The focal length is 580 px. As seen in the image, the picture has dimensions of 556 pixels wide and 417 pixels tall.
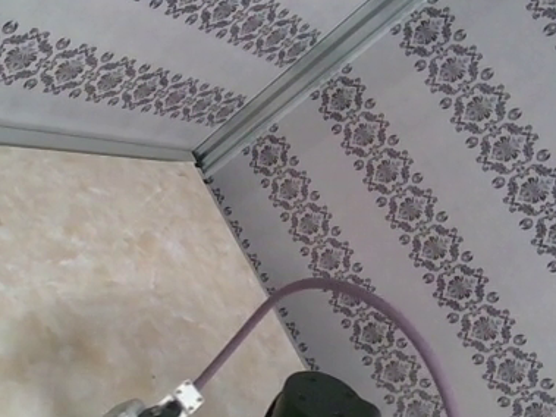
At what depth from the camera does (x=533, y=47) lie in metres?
0.727

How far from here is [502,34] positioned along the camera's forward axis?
2.434 ft

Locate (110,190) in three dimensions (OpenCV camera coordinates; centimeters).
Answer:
(-18.7, -2.0, 63.6)

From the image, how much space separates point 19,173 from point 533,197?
582 millimetres

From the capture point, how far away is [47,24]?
20.01 inches

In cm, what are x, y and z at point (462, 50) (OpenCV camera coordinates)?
(22.7, -19.3, 76.1)

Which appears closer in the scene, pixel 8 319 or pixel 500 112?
pixel 8 319

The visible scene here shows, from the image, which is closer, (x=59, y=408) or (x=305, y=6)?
(x=59, y=408)

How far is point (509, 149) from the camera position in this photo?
73.6 cm

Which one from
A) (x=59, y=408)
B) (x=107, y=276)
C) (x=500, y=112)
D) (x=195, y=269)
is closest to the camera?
(x=59, y=408)

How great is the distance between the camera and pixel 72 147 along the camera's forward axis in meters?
0.639

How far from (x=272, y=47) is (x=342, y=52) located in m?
0.108

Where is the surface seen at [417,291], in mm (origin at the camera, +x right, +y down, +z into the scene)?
(184, 112, 782)

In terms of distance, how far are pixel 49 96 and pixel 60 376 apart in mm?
300

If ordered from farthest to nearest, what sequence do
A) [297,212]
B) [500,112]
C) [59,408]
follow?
[297,212]
[500,112]
[59,408]

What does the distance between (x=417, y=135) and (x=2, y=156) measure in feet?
1.676

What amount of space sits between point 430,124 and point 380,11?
0.161m

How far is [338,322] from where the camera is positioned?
0.830m

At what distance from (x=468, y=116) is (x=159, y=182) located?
39.6cm

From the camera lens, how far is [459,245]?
76.1 cm

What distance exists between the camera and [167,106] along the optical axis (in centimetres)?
74.4

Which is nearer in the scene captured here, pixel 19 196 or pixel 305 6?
pixel 19 196

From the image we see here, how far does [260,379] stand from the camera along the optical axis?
65.7 cm
